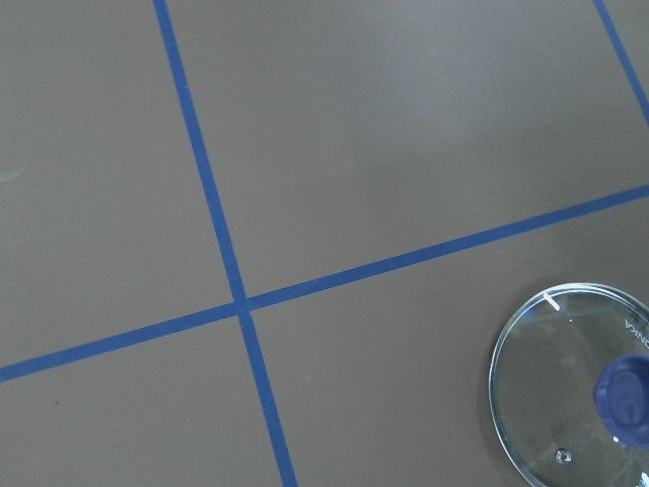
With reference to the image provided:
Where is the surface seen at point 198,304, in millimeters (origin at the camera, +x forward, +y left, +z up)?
(368, 125, -46)

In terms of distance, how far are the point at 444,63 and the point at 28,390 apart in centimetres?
40.9

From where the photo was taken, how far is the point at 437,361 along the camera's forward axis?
37.5 cm

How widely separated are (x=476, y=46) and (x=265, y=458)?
382mm

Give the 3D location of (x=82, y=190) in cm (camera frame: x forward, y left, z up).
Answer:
(37.4, 21.5, 4.0)

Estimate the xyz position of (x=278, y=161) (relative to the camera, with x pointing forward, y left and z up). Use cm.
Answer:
(39.3, 7.0, 6.5)

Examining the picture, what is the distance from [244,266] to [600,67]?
1.200 feet

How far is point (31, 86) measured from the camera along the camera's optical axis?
1.270 ft

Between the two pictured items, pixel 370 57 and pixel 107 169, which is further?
pixel 370 57

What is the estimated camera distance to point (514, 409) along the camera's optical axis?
378 millimetres

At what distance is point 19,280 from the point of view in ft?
1.16

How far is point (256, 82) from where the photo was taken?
15.97 inches

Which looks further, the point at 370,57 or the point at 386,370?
the point at 370,57

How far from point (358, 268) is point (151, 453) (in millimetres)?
196

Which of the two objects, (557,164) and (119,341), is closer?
(119,341)

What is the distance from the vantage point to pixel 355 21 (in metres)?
0.43

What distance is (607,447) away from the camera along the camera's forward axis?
1.264 ft

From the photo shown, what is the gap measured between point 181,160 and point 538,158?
296mm

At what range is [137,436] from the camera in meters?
0.34

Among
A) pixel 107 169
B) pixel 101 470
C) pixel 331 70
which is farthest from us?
pixel 331 70

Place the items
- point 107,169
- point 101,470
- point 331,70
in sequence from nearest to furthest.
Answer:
1. point 101,470
2. point 107,169
3. point 331,70

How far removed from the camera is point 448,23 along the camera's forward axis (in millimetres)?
445

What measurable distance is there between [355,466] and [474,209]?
0.712 ft
